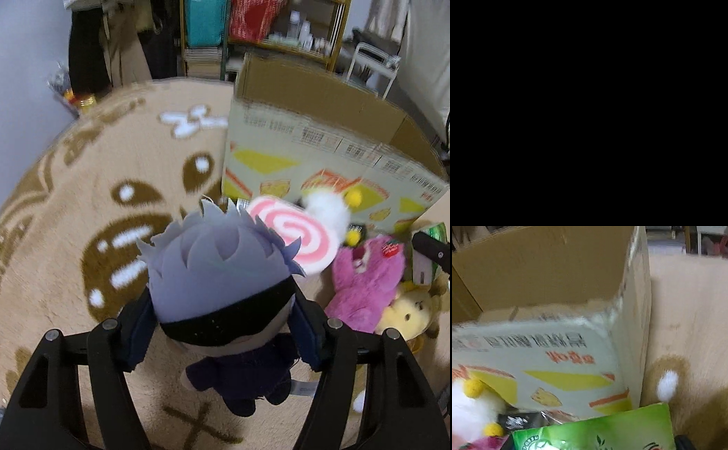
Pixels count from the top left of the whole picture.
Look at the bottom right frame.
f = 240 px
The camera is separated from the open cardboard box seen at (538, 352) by 11.9 cm.
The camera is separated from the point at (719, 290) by 24.5 cm.
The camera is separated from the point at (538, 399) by 17.2 cm.
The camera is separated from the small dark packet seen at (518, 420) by 17.7 cm.
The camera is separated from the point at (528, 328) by 10.5 cm.
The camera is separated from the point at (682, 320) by 22.7 cm.
